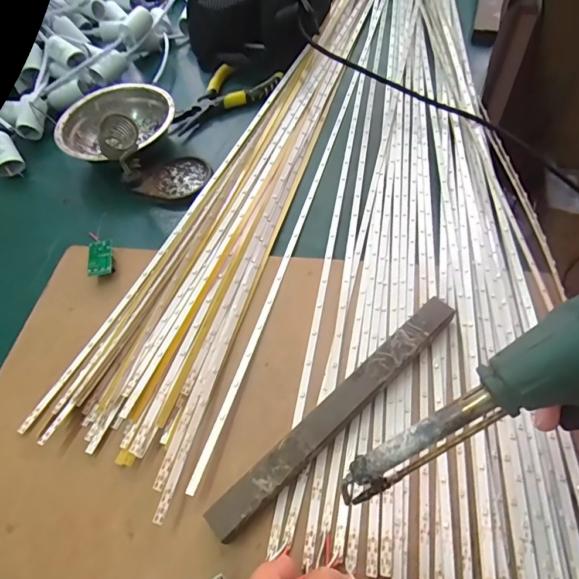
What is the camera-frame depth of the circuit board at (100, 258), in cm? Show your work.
Edge pixels: (100, 240), (100, 276)
Actual size parallel to the image plane ≈ 3.3 cm
Apparent size = 276 - 240 = 36 px
Focal length ≈ 410 px
Distance from the camera = focal length · actual size / apparent size = 410 · 3.3 / 36 = 37.6 cm
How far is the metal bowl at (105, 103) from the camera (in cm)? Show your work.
Edge pixels: (53, 139), (174, 102)
Actual size parallel to the image plane ≈ 14.0 cm
Apparent size = √((174 - 53)² + (139 - 102)²) = 127 px
Distance from the camera = focal length · actual size / apparent size = 410 · 14.0 / 127 = 45.2 cm
